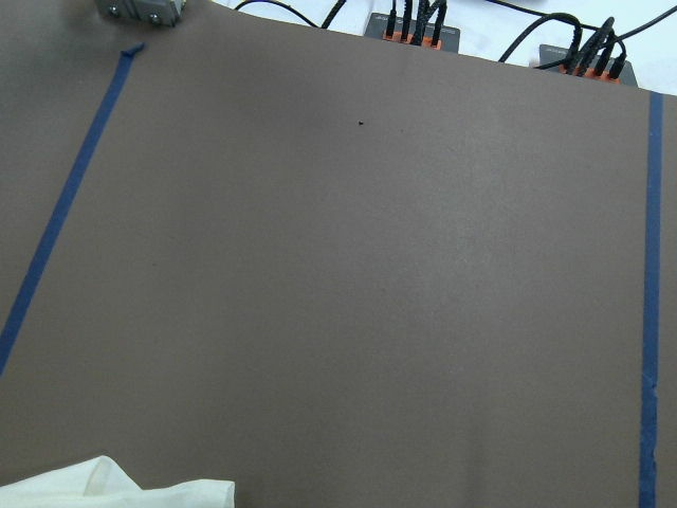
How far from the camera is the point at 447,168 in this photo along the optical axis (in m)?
0.353

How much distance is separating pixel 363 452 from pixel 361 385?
0.038 m

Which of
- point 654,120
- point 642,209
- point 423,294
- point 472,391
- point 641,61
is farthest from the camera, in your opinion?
point 641,61

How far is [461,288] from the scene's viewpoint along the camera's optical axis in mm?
323

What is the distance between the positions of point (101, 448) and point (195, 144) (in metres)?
0.208

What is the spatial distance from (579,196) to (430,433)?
0.196 metres

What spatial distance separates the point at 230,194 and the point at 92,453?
18.1 centimetres

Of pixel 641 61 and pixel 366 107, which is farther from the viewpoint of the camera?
pixel 641 61

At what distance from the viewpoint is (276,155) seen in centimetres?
35.4

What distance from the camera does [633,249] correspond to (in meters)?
0.335

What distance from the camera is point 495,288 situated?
0.323 metres

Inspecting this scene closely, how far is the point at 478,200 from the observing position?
0.345 metres

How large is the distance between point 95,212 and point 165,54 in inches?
5.44

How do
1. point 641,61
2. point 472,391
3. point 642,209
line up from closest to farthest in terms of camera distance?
point 472,391
point 642,209
point 641,61

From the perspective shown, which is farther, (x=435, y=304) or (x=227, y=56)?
(x=227, y=56)

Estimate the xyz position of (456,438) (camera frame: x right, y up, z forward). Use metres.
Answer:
(0.070, -0.111, 0.292)

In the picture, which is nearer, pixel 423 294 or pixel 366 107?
pixel 423 294

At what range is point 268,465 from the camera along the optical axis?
0.935 feet

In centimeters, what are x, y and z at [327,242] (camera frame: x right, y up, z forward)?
(-0.8, 0.6, 33.2)

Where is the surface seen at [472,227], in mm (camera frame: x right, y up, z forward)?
(91, 18, 338)

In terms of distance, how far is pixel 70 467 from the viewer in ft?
0.917

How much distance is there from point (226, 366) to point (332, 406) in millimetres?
70

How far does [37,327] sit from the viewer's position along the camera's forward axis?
30.8cm
